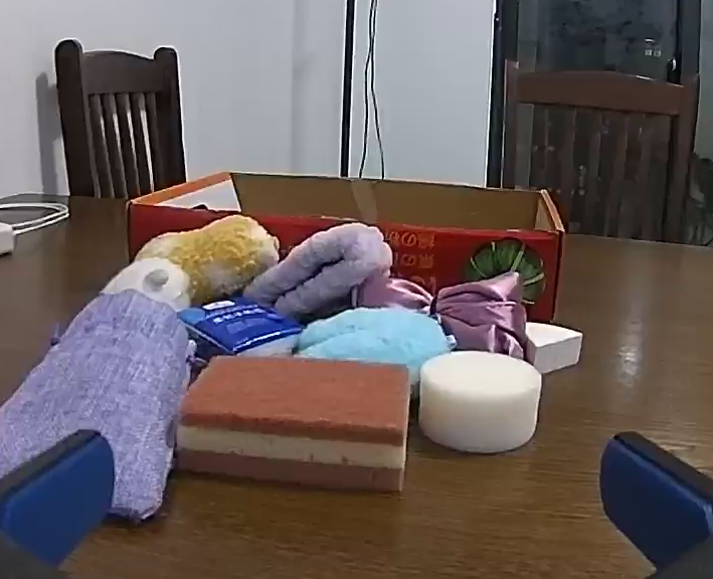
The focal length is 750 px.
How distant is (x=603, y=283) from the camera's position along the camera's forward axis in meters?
0.651

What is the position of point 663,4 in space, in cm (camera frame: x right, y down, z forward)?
(94.2, -86.8, 204.0)

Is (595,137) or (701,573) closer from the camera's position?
(701,573)

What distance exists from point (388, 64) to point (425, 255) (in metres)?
1.745

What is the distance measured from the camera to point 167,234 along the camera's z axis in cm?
51.5

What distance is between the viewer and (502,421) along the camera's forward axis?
34.3 centimetres

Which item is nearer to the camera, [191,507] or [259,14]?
[191,507]

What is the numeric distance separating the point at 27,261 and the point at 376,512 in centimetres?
50.2

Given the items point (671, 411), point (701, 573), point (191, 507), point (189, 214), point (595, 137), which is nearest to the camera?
point (701, 573)

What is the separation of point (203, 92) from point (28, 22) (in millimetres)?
658

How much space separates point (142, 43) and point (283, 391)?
1225mm

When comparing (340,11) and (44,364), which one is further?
(340,11)

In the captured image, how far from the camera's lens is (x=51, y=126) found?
3.718ft

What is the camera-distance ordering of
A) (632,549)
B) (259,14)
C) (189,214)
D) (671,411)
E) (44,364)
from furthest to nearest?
(259,14), (189,214), (671,411), (44,364), (632,549)

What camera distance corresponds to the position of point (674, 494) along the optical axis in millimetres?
103

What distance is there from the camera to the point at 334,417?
30.9 cm

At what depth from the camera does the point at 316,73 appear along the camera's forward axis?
2208mm

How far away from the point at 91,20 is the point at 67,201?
40.1 cm

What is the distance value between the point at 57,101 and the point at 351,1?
1.111 meters

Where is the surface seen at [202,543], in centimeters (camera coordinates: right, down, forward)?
(-5.8, 9.6, 26.9)

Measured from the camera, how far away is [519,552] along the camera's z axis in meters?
0.269

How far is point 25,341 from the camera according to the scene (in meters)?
0.463

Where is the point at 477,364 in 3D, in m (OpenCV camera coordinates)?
(0.061, 0.038, 0.374)
